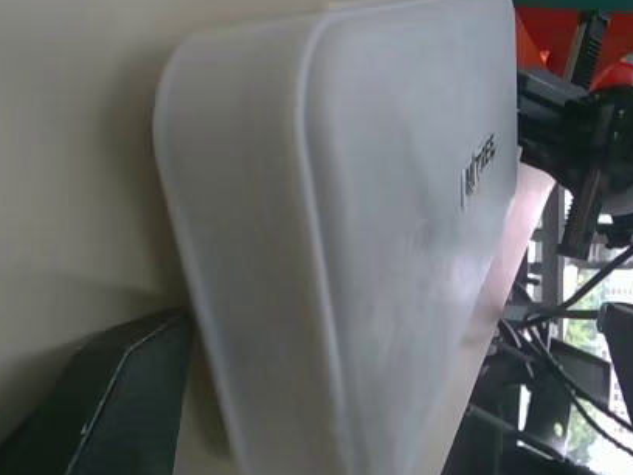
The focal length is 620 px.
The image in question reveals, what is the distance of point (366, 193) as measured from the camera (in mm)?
83

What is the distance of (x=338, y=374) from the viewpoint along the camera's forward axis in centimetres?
8.4

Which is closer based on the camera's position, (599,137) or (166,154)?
(166,154)

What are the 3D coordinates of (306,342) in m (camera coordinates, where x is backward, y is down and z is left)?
(-0.083, 0.014, 0.001)

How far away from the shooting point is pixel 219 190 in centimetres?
8.0

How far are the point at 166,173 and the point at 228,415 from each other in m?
0.04

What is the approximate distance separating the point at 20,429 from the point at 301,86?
48mm

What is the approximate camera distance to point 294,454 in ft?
0.31

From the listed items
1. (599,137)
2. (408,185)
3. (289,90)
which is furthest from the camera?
(599,137)

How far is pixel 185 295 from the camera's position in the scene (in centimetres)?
10.3

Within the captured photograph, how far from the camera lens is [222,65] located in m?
0.08

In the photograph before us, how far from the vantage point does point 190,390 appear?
0.10 meters

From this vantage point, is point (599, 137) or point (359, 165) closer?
point (359, 165)

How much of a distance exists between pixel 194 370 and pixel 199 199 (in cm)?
3.3

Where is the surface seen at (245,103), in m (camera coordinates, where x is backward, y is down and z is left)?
(-0.075, -0.016, 0.008)

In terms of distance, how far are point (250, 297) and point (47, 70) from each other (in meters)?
0.04

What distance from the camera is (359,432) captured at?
0.292 feet

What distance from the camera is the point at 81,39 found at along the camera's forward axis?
0.272 feet

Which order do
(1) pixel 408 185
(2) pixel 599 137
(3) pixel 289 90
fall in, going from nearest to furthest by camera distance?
(3) pixel 289 90 → (1) pixel 408 185 → (2) pixel 599 137

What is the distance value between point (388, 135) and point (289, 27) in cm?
2.2

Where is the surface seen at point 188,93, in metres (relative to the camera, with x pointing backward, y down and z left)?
(-0.080, -0.018, 0.016)
